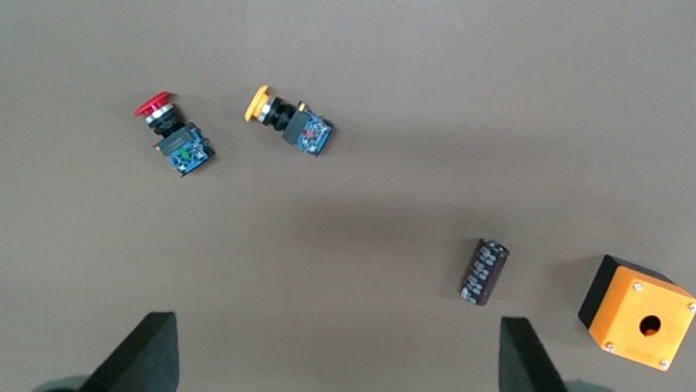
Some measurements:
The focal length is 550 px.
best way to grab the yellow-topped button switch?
Grip across its body, not the cap
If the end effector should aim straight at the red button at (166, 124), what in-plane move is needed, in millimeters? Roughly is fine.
187mm left and 24mm up in the gripper's own frame.
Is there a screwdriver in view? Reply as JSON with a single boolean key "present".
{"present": false}
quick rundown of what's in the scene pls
Two push-button switches, one with a red cap and one with a yellow cap, lie in the upper left of a plain grey-brown surface. A dark cylindrical part with light markings and an orange-and-black box with a round hole are on the right. Two dark gripper fingers show at the bottom edge.
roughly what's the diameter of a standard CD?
A standard CD is 12 cm across.
